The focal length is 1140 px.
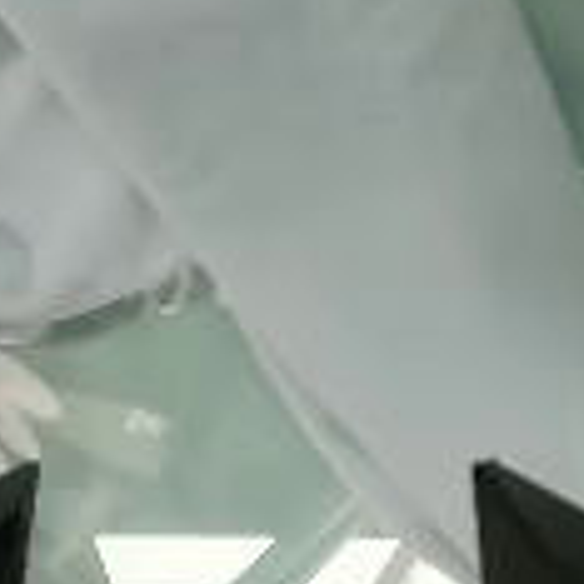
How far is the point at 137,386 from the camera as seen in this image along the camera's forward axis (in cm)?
29.5

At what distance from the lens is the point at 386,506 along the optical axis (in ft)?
0.858

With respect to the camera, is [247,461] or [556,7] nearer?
[556,7]

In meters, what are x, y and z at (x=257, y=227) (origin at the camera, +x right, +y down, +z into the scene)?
(-0.008, -0.014, 0.249)

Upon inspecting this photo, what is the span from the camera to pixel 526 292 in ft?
0.722

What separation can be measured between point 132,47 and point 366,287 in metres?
0.073

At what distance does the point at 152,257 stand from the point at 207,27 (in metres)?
0.060

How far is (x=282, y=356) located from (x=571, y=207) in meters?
0.076

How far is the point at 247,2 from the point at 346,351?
0.076 meters

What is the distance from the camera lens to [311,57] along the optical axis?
228 millimetres

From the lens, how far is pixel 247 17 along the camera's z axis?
23.1 centimetres

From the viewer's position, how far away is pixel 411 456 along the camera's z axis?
0.810 feet

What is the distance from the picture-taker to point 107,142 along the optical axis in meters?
0.259

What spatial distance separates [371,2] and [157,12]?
0.050 metres

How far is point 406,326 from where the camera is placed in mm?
236

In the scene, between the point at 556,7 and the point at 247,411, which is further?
the point at 247,411

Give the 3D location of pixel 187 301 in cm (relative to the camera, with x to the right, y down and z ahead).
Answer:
(-2.5, 0.2, 27.4)

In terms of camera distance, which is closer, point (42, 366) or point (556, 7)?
point (556, 7)

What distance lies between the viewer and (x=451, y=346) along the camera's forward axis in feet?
0.761

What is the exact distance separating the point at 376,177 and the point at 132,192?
0.064m

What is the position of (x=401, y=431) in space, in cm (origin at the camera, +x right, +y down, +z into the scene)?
(2.3, 3.0, 24.6)
